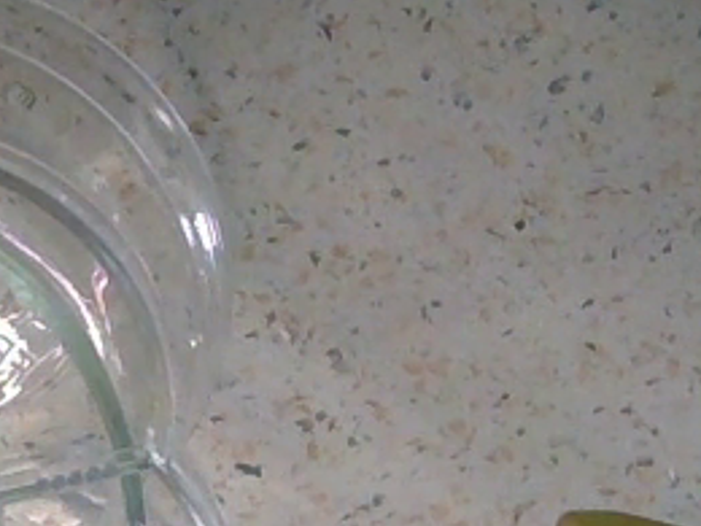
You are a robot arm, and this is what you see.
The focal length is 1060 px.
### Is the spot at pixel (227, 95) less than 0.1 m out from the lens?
No.

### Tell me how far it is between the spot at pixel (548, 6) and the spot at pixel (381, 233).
5.3 cm.

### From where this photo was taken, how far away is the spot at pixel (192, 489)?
21.2 cm.

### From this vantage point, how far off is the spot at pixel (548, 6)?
20.3 cm.

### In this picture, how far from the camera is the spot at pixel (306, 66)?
19.6 cm.

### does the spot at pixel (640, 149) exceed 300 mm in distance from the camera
No.

